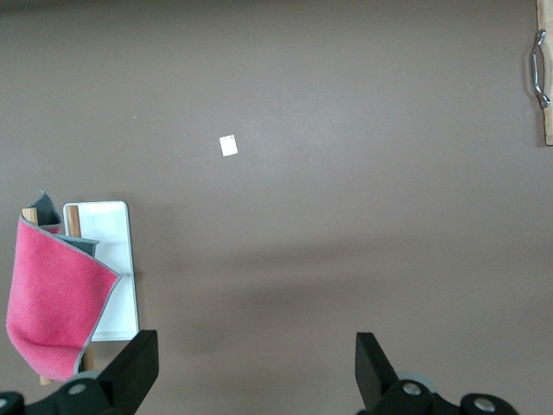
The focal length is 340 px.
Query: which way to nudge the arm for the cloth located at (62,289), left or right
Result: left
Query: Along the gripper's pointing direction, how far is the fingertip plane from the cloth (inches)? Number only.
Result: 11.0
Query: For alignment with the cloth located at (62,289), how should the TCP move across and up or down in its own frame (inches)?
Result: left: 11.2, then down: 2.7
